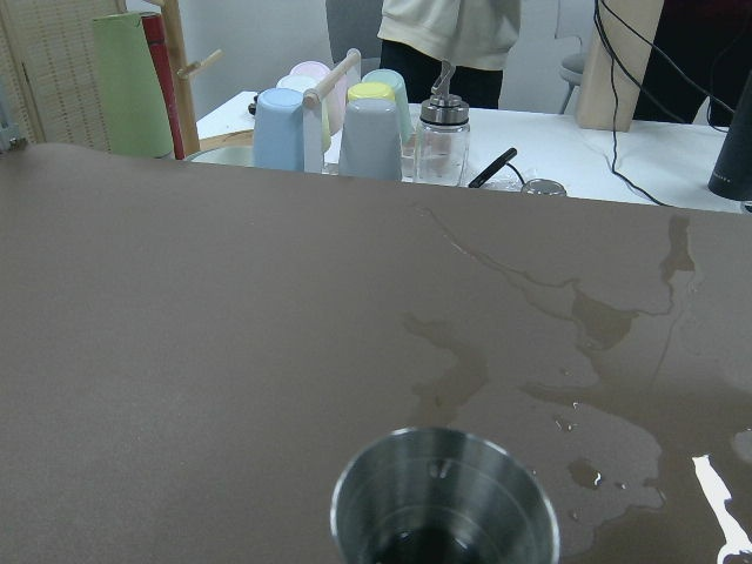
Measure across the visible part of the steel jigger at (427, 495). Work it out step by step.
Actual size ≈ 4.6 cm
Endpoints: (331, 495), (546, 495)
Apparent size = 546 - 331 = 215 px
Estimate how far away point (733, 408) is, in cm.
30.3
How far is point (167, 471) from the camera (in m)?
0.256
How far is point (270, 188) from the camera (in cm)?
52.7
